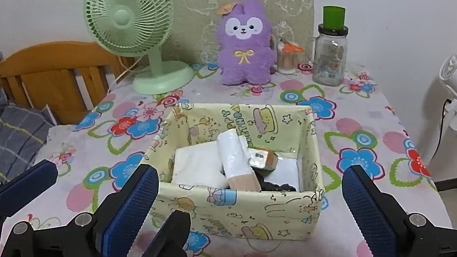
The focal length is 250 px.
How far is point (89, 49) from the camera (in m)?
0.695
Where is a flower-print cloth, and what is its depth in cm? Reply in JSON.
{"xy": [368, 138], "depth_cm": 41.0}
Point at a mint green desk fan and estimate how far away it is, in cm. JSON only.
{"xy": [130, 21], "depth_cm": 44.9}
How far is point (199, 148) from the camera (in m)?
0.308
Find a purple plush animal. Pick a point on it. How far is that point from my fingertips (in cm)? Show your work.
Where the fingertips would meet: pixel (251, 168), depth ≈ 12.9 cm
Purple plush animal: pixel (246, 45), depth ≈ 57.4 cm
Forward = object depth - fingertip depth = 57.4 - 12.9 = 44.5 cm
Right of the fingertips ≈ -0.9 cm
Down from the fingertips ≈ -16.3 cm
Distance = sqrt(forward^2 + right^2 + down^2) = sqrt(44.5^2 + (-0.9)^2 + (-16.3)^2) = 47.4 cm
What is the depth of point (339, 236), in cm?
25.8
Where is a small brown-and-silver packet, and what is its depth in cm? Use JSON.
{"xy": [263, 159], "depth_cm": 29.3}
